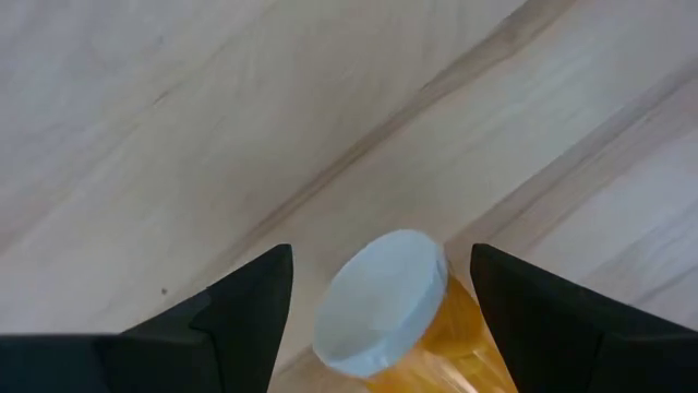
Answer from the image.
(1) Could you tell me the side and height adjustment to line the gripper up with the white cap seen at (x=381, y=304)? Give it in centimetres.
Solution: 0.2 cm to the left, then 0.6 cm down
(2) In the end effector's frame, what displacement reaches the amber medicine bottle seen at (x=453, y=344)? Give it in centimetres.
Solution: 2.0 cm to the right, then 2.1 cm down, then 1.2 cm back
